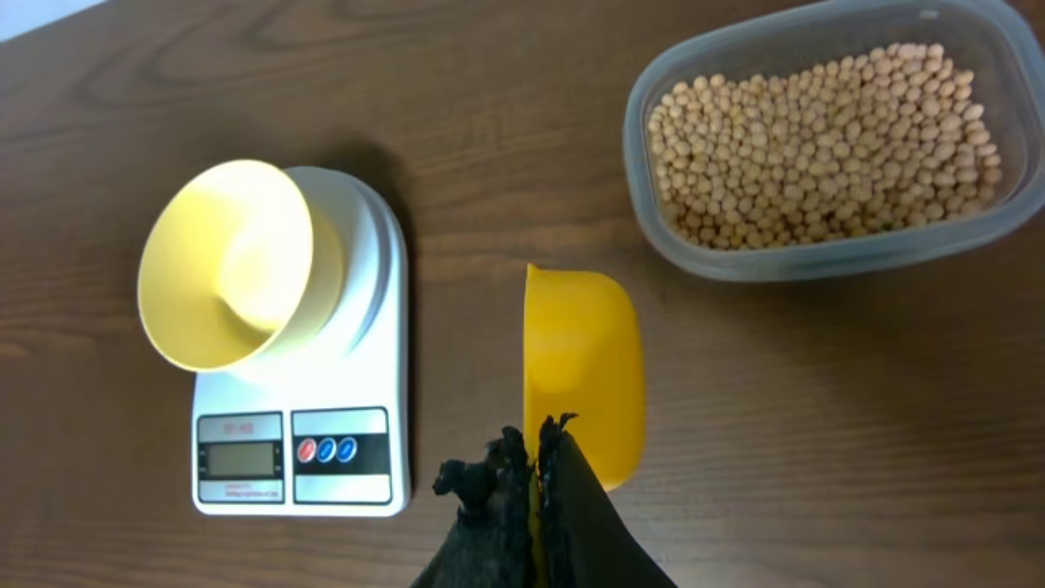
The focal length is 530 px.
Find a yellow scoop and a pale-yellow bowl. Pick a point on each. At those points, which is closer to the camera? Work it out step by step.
Yellow scoop: at (582, 345), depth ≈ 11.0 cm
Pale-yellow bowl: at (240, 275), depth ≈ 33.6 cm
Compare the depths: 11.0 < 33.6
Answer: yellow scoop
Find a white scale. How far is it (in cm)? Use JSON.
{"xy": [299, 418], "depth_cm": 32.4}
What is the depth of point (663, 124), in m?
0.259
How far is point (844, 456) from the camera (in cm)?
25.5
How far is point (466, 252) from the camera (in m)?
0.341
